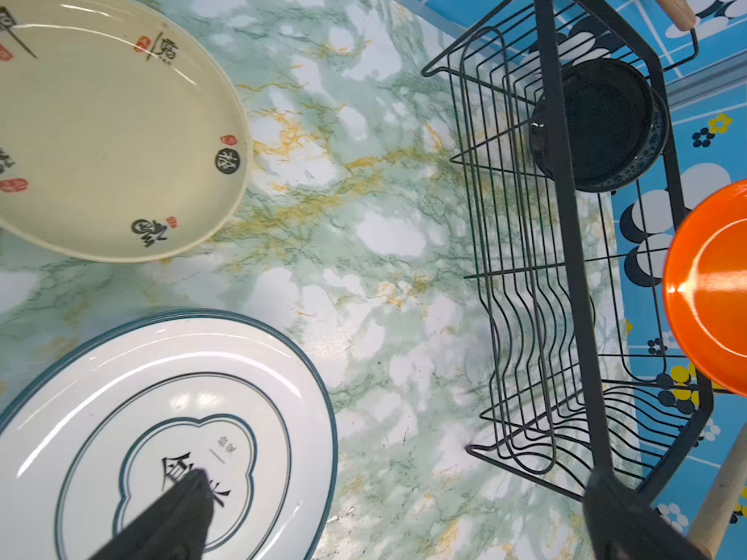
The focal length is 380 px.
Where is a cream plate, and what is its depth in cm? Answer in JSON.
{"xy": [75, 117], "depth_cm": 22.7}
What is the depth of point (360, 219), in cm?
35.5
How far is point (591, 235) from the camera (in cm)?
67.4
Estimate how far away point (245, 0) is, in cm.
30.6
